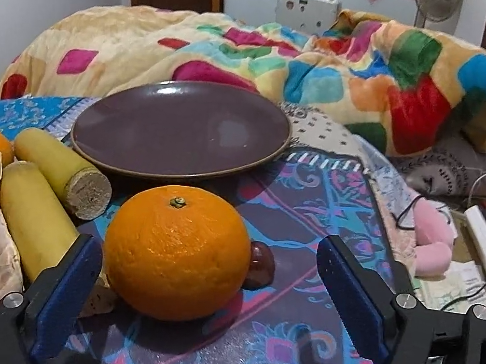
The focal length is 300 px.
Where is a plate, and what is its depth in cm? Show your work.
Pixel: (182, 131)
Opposite edges: (70, 138), (290, 125)
Apparent span = √((290 - 70)² + (138 - 125)²) = 220 px
Physical span ≈ 19.0 cm
Depth = focal length · physical span / apparent span = 300 · 19.0 / 220 = 25.9 cm
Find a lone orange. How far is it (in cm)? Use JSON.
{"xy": [177, 251], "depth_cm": 10.7}
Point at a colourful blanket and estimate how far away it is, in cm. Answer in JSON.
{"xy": [313, 68], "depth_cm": 57.6}
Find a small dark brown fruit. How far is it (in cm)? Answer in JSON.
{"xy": [259, 264], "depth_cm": 14.7}
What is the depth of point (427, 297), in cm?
28.7
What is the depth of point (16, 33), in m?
1.33
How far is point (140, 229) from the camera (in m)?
0.11
